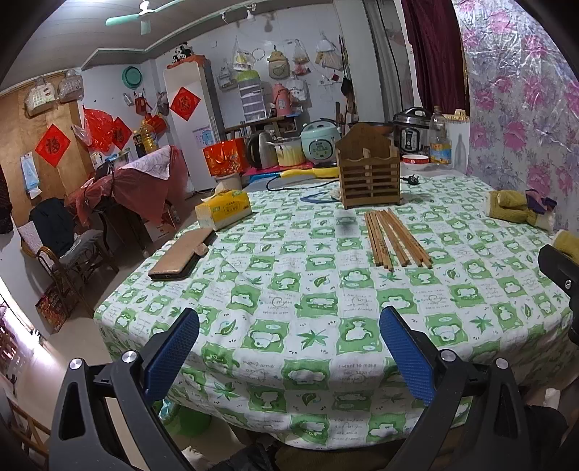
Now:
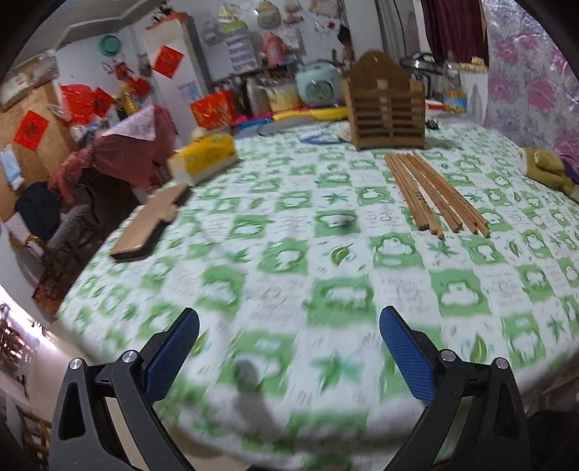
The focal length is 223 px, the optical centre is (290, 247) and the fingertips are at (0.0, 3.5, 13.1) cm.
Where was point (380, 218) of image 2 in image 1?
[350, 259]
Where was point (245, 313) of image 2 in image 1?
[260, 311]
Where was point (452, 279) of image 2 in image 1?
[392, 294]
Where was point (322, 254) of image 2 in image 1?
[309, 280]
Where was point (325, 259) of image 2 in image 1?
[310, 283]
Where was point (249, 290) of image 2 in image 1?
[263, 298]
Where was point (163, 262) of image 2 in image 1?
[199, 282]
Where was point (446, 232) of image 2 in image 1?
[396, 267]
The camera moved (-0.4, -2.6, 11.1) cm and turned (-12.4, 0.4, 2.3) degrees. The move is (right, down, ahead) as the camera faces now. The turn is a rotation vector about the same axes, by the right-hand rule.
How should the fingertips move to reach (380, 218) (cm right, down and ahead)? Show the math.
In image 1: (350, 259)
Lens distortion: too large to triangulate
Estimated depth ≈ 21.0 cm
Right of the camera ≈ 9.0 cm
Down from the camera ≈ -2.9 cm
Offset = (right, down, depth) - fingertips = (9.0, -2.9, 21.0) - (0.0, 3.5, 13.1) = (9.0, -6.4, 7.9) cm
Between the fingers? no
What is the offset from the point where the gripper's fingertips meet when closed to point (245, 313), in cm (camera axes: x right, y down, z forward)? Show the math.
In image 1: (260, 311)
Lens distortion: small
With the camera's turn undone = (260, 311) rotated by (12.4, -0.4, -2.3) degrees = (261, 262)
Shift in y = 262 - 313 = -51 px
Pixels from centre = 262 - 247 = 15 px
Depth = (focal length × move down - pixels from centre × move ahead) / shift = (223 × (-2.6) - 15 × 11.1) / (-51) = (-579.8 - 166.5) / (-51) = -746.3 / (-51) = 14.6 cm
Right of the camera ≈ -3.1 cm
Down from the camera ≈ 4.6 cm
Offset = (right, down, depth) - fingertips = (-3.1, 4.6, 14.6) - (0.0, 3.5, 13.1) = (-3.1, 1.1, 1.5) cm
Between the fingers? maybe
